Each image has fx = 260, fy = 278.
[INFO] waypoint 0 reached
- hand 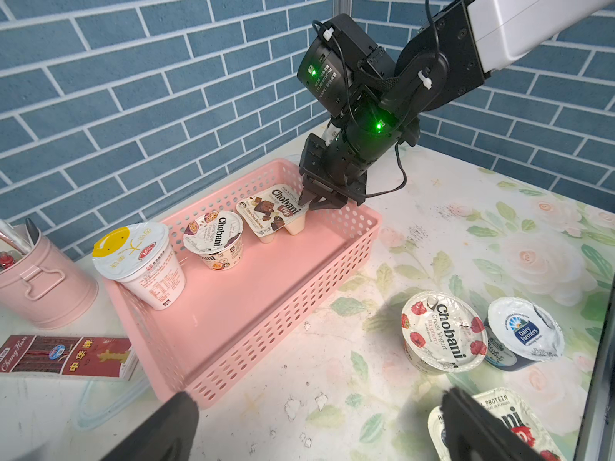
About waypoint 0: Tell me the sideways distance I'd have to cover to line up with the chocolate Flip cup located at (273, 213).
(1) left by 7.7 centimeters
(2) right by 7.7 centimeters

1

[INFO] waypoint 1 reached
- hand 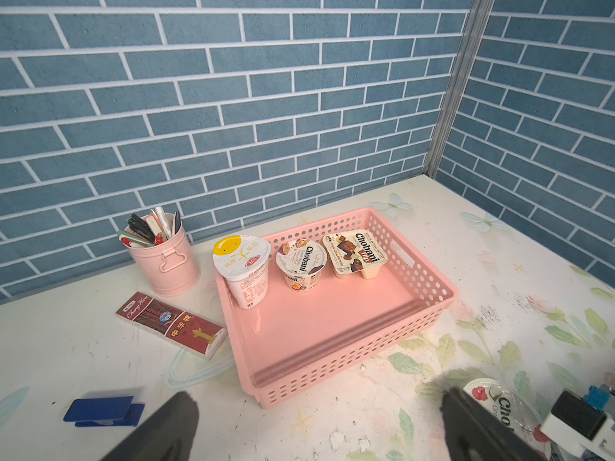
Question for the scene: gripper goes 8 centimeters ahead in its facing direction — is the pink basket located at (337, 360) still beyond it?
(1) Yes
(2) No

1

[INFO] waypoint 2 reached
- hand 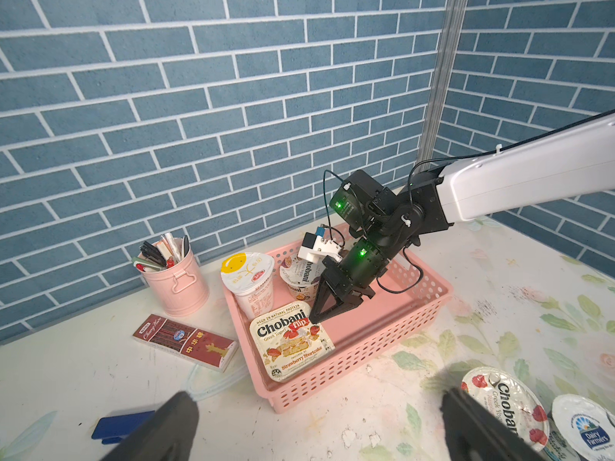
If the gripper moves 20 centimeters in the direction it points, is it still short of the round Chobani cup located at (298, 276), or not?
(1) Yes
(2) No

1

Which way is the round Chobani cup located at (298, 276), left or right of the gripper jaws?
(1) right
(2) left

2

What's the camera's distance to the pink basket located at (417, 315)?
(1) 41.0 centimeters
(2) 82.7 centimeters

1

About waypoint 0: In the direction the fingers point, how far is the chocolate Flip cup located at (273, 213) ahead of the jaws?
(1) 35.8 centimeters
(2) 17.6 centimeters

1

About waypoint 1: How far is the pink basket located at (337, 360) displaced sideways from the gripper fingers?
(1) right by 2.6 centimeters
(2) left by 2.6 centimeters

1

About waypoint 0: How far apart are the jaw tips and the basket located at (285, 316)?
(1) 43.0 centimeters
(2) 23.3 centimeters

2

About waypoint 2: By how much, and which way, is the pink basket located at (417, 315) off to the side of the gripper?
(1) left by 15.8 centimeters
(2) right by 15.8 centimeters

2

